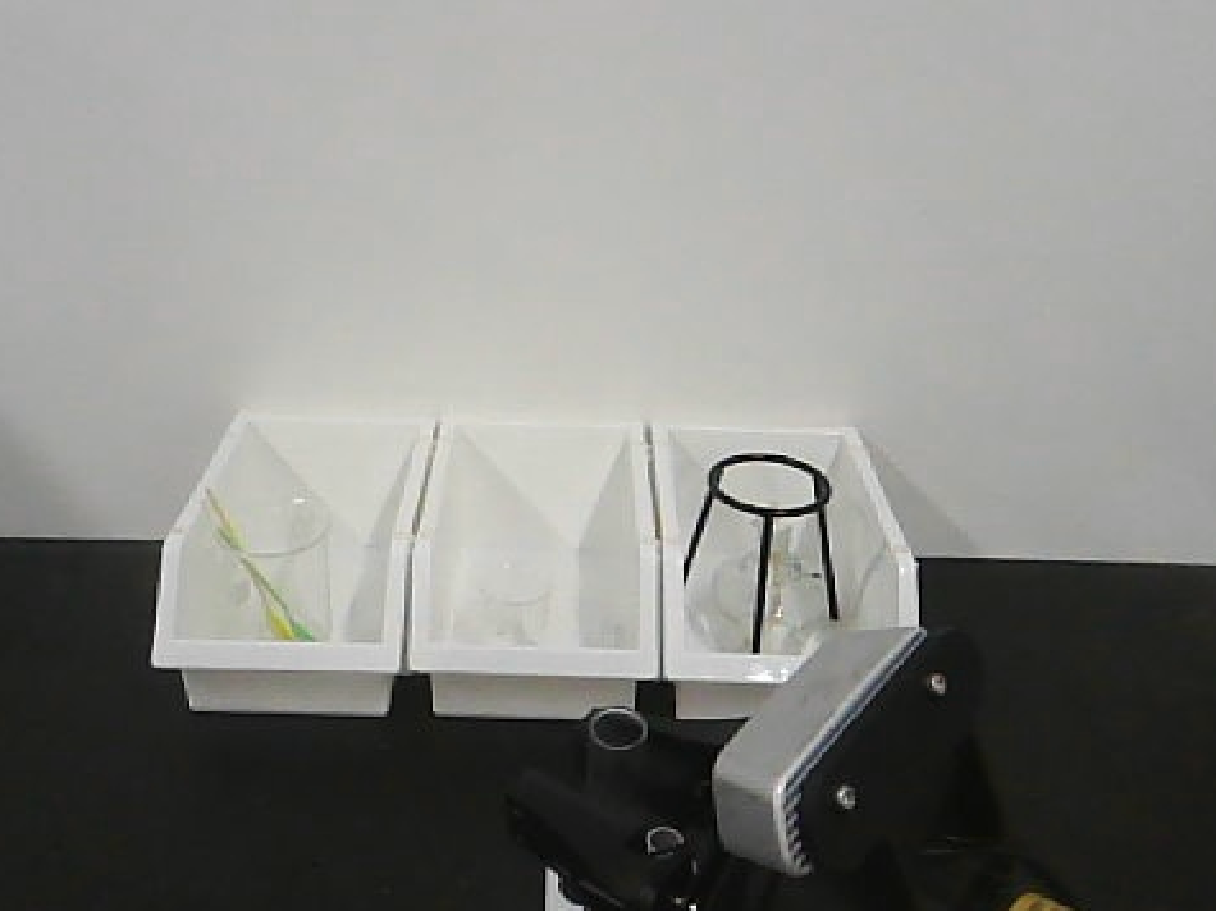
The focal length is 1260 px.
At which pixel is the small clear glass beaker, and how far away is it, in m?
(515, 594), 0.927 m
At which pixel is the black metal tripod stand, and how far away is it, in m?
(800, 505), 0.947 m
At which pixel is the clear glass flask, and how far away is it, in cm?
(794, 587), 86.1 cm
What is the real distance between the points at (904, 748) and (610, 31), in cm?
63.9
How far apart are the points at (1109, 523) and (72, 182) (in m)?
0.82
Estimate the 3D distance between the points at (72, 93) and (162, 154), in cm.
7.2
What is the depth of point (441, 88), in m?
0.86
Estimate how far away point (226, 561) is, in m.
0.85
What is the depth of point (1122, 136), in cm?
85.9
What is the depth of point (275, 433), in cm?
95.8
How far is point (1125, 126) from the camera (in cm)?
85.7
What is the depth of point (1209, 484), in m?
0.96
